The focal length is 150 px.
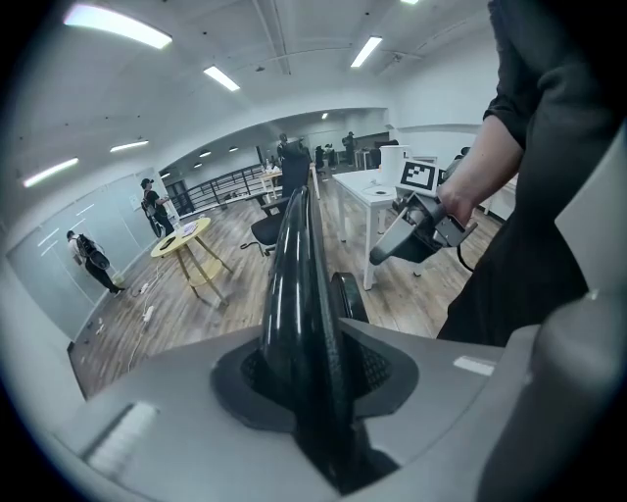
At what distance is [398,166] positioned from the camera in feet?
2.303

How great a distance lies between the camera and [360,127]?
403.2 centimetres

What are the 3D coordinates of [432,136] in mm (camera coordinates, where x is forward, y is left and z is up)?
(1956, -2311, 2127)

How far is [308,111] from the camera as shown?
10.290 ft

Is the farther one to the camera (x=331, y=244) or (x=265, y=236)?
(x=331, y=244)

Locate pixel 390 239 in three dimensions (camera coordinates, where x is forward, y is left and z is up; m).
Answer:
(0.205, -0.117, 0.012)

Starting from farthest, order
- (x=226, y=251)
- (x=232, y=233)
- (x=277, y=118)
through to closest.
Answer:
(x=277, y=118) > (x=232, y=233) > (x=226, y=251)

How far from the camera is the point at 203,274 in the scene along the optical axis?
3.501 ft

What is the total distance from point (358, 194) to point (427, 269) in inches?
37.65

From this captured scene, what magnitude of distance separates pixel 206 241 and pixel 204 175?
3.382 metres

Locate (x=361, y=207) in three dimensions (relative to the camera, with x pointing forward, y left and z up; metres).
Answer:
(2.341, -0.833, 0.670)

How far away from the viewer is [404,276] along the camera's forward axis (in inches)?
44.04

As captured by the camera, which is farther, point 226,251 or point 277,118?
point 277,118

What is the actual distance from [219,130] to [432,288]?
5.505 meters

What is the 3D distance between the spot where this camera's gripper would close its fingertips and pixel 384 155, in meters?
0.935

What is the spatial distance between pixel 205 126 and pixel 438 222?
5.410 meters

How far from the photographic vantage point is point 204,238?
2634 millimetres

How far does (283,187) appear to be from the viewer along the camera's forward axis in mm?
1437

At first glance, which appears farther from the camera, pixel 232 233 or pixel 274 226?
pixel 232 233

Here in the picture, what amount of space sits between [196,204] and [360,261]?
5.896 metres

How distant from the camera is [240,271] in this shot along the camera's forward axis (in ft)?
5.243

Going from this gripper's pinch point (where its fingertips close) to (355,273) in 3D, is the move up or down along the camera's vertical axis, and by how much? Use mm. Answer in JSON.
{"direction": "down", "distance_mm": 174}

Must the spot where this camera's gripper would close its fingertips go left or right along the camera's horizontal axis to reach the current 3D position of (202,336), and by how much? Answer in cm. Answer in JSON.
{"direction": "left", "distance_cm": 92.3}

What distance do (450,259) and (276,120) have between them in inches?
189.14

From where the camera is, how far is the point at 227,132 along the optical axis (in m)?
3.214

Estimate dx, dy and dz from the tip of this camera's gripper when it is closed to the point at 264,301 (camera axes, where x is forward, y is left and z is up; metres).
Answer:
(1.094, 0.419, -0.411)

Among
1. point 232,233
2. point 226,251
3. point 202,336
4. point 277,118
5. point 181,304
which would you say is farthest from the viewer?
point 277,118
